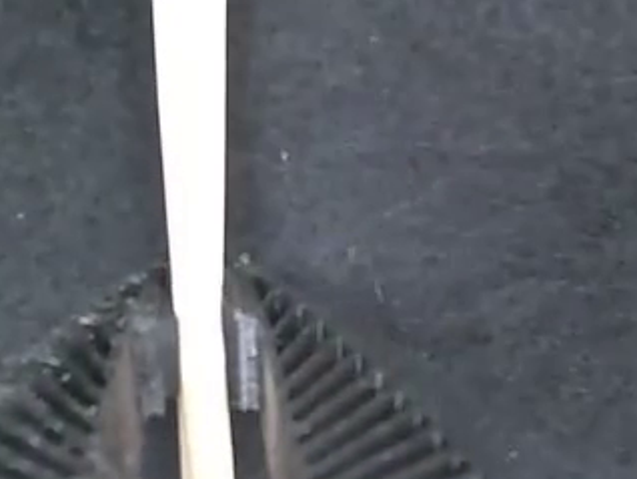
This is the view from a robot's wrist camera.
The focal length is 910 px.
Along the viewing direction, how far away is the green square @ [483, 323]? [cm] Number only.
Not in this picture.
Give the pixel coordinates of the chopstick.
[183, 11]
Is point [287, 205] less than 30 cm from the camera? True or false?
True.
